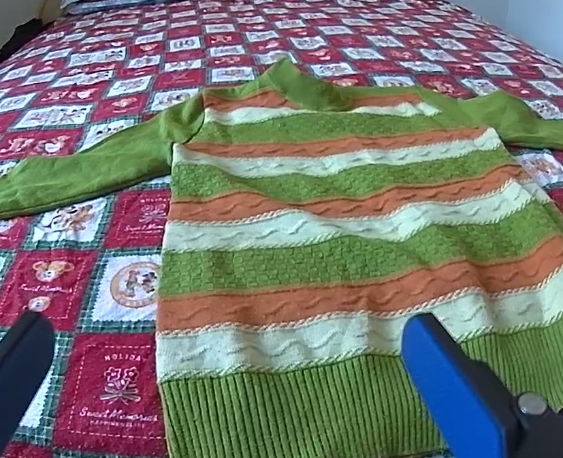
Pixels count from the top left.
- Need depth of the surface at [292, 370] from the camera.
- Approximately 10.7 inches
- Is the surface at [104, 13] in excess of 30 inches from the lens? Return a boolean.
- True
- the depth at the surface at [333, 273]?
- Approximately 13.3 inches
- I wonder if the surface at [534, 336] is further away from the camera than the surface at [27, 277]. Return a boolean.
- False
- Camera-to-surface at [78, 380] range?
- Approximately 10.2 inches
